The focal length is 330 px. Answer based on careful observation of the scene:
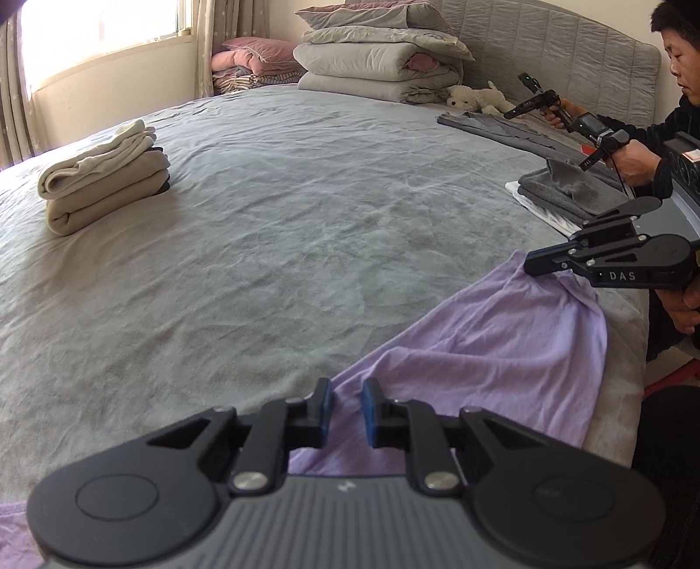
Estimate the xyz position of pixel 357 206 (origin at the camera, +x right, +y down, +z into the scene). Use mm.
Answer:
(13, -109, 340)

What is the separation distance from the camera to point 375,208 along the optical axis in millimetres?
337

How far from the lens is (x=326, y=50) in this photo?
1078mm

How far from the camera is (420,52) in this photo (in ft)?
3.069

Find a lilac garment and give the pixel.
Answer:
[481,350]

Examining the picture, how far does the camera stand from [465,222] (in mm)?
326

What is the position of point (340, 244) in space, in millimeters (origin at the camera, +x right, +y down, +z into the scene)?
(-4, -56, 284)

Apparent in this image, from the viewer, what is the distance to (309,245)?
0.922 feet

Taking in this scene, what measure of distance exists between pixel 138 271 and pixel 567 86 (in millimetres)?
1607

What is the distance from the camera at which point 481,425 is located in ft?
0.277

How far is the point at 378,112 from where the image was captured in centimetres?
82.0

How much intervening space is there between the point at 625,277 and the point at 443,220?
7.86 inches

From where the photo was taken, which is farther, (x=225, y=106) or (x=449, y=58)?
(x=449, y=58)

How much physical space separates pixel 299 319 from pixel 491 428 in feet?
0.500

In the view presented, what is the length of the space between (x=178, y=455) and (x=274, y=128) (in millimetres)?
721

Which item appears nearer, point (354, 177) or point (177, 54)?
point (354, 177)

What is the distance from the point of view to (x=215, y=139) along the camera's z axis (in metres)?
0.574

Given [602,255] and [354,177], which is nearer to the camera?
[602,255]

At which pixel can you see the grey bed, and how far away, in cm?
(285,219), 31.5 cm

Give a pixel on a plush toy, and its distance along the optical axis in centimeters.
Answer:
(477,99), 100.7 centimeters
